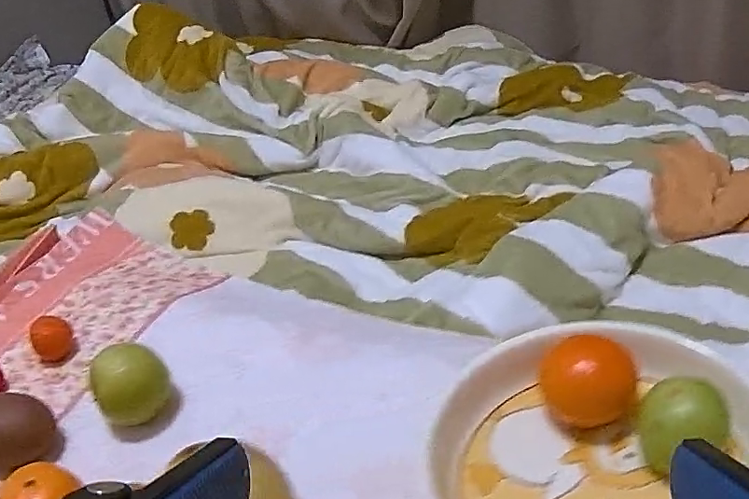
in this photo, which way does the bowl @ [504, 370] have to slide to end up at the green fruit @ [680, 408]: right or left? right
For the green fruit @ [680, 408] to reach the location of the orange @ [587, 375], what distances along the camera's left/right, up/down and forward/back are needed? Roughly is fine. left 0.04 meters, then up 0.01 meters, then forward 0.03 meters
Is the orange @ [587, 375] wider than 0.13 meters in width? Return a boolean. false
